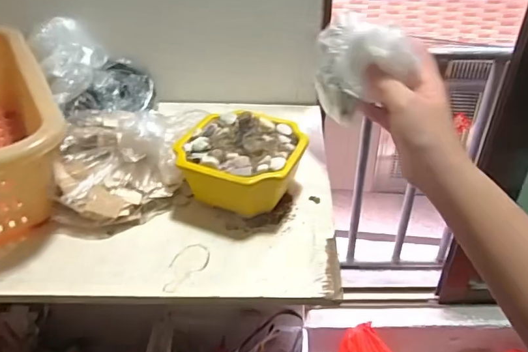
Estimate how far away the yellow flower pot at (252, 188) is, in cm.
40.4
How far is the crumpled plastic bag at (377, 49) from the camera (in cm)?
41.5
